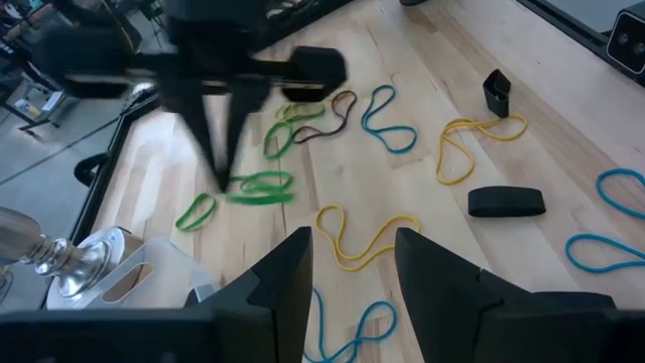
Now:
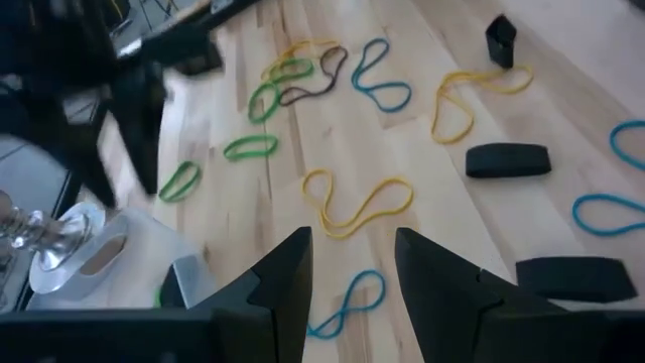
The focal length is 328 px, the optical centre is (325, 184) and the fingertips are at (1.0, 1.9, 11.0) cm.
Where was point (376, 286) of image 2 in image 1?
[387, 317]
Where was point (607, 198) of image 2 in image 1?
[596, 238]
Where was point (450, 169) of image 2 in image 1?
[455, 209]
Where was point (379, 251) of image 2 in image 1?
[389, 284]
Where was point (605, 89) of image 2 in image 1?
[590, 139]
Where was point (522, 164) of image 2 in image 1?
[519, 206]
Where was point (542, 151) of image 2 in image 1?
[537, 194]
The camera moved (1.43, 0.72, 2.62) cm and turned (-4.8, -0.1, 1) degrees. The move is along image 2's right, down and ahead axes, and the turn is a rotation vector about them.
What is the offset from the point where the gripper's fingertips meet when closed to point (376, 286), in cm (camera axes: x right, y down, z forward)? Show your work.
Match in image 1: (387, 317)
Lens distortion: small
Corrected for the turn = (387, 317) rotated by (4.8, 0.1, -1) degrees = (388, 285)
Disparity in x = 388 − 376 = 12 px
Pixels from centre = 388 − 325 = 63 px
Depth = (focal length × move right − pixels from centre × move ahead) / disparity = (328 × 1.43 − 63 × 2.62) / 12 = (469.04 − 165.06) / 12 = 303.98 / 12 = 25.3 cm
Right of the camera = (x − centre x) × depth / focal length = (376 − 325) × 25.3 / 328 = 3.9 cm
Down from the camera = (y − centre y) × depth / focal length = (286 − 184) × 25.3 / 328 = 7.9 cm
Offset = (right, down, depth) − fingertips = (3.9, 7.9, 25.3) − (1.0, 1.9, 11.0) = (2.9, 6.0, 14.3) cm
Between the fingers? no
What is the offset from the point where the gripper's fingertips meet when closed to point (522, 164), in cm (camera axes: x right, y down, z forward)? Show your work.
Match in image 1: (519, 206)
Lens distortion: small
Corrected for the turn = (519, 206) rotated by (4.8, 0.1, -1) degrees = (520, 175)
Disparity in y = 175 − 164 = 11 px
Pixels from centre = 175 − 184 = -9 px
Depth = (focal length × move down − pixels from centre × move ahead) / disparity = (328 × 0.72 − (-9) × 2.62) / 11 = (236.16 − (-23.58)) / 11 = 259.74 / 11 = 23.6 cm
Right of the camera = (x − centre x) × depth / focal length = (522 − 325) × 23.6 / 328 = 14.2 cm
Down from the camera = (y − centre y) × depth / focal length = (164 − 184) × 23.6 / 328 = -1.4 cm
Offset = (right, down, depth) − fingertips = (14.2, -1.4, 23.6) − (1.0, 1.9, 11.0) = (13.2, -3.3, 12.6) cm
Between the fingers? no
